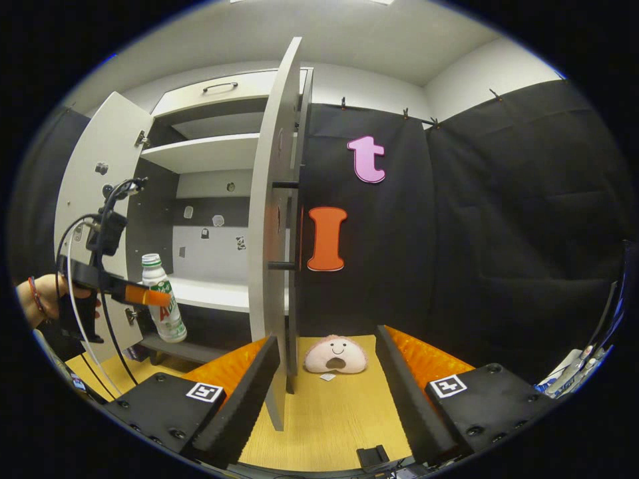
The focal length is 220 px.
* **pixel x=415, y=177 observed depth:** 39.0 inches
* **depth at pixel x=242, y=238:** 30.2 inches
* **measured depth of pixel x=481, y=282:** 29.4 inches
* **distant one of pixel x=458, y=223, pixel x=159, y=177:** pixel x=458, y=223
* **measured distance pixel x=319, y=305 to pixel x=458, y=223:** 32.4 inches
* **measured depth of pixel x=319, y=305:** 37.9 inches
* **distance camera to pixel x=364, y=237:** 38.4 inches
